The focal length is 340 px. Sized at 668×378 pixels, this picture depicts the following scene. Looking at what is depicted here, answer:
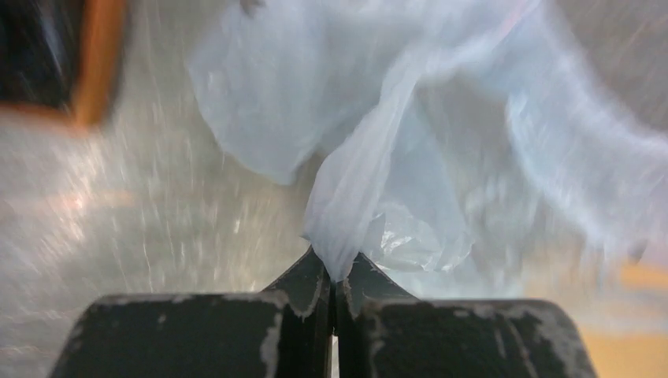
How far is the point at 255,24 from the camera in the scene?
0.851 feet

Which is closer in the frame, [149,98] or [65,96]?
[65,96]

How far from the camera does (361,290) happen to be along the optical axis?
78 millimetres

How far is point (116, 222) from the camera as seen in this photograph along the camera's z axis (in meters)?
0.24

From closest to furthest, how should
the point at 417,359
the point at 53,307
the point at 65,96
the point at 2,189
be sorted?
the point at 417,359, the point at 65,96, the point at 2,189, the point at 53,307

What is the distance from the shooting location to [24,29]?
0.525 feet

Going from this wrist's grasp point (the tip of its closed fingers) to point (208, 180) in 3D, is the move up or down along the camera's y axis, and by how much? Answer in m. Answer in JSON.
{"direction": "up", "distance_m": 0.026}

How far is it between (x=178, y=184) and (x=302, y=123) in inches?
4.37

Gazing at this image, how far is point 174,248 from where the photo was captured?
0.27 m

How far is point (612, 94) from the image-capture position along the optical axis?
1.599 ft

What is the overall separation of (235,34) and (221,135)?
0.250 ft

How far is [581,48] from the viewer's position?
0.44 metres

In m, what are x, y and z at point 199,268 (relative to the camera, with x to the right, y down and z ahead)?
(-0.114, 0.064, 0.277)

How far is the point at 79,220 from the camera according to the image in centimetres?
23.3

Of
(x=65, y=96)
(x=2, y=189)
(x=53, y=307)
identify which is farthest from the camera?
(x=53, y=307)

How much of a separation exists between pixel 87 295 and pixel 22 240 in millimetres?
55

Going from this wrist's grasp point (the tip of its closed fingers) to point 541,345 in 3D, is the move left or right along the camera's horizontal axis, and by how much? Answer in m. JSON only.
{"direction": "right", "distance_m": 0.020}

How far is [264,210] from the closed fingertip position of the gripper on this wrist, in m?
0.15

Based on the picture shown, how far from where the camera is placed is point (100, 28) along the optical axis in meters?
0.18

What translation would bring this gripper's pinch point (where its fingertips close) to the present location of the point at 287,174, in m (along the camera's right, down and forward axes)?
(-0.042, -0.032, 0.145)

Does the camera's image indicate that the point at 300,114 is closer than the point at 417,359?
No

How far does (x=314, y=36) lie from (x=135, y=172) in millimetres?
175

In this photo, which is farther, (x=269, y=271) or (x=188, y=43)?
(x=269, y=271)

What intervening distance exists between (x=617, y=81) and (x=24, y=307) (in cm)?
70.6

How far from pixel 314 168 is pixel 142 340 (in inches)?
10.84

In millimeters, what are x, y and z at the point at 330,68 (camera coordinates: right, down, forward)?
(-8, -106, 295)

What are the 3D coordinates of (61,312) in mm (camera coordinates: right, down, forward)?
(-197, 87, 240)
